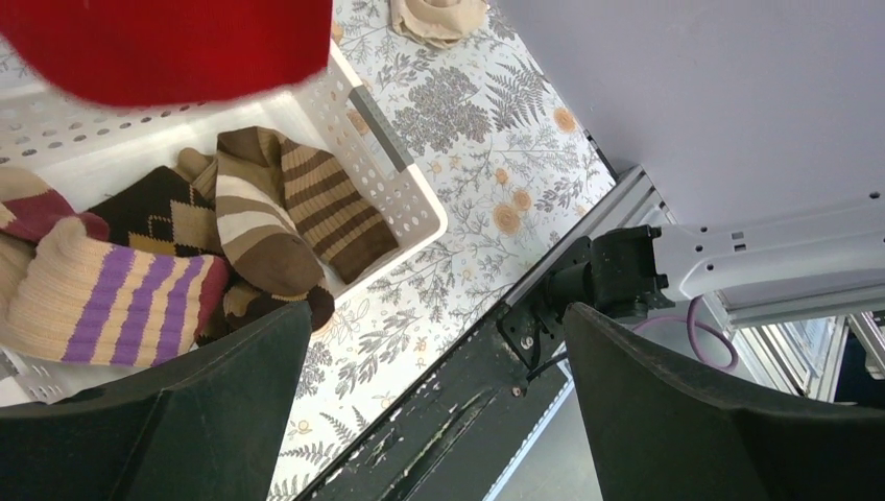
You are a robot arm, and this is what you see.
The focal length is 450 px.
[request] The white basket at x=93, y=148 won't move. To reach it, does the striped sock at x=112, y=303 go up or down in the image?
A. up B. down
[reply] A.
[request] The camera is staying still. Which way should the striped sock at x=112, y=303 move so it's centred from side to side in the photo?
A. right B. left
[reply] A.
[request] Which way should the gripper move sideways to line up with the white basket at x=93, y=148, left or right?
A. right B. left
[reply] B.
